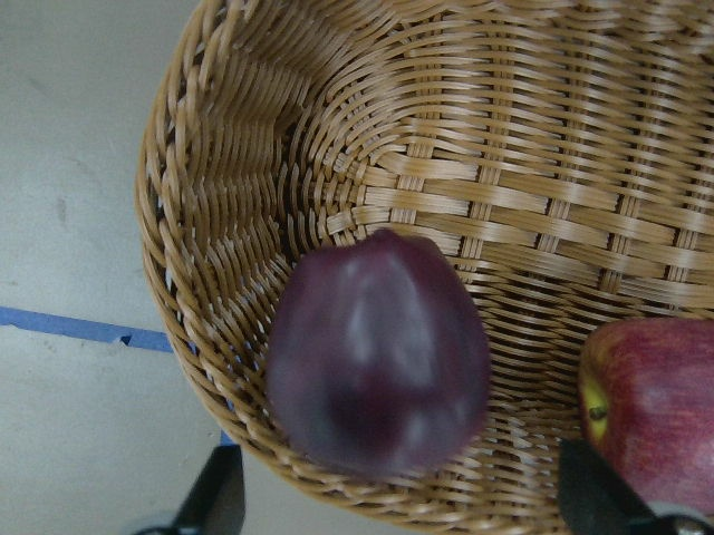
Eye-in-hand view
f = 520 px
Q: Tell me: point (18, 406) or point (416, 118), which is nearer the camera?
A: Point (416, 118).
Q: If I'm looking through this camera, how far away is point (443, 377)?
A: About 173 mm.
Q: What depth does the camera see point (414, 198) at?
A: About 230 mm.
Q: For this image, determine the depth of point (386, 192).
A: About 231 mm.
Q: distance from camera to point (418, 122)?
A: About 223 mm.
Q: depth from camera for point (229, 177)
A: About 204 mm.
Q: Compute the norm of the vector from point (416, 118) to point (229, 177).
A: About 83 mm.
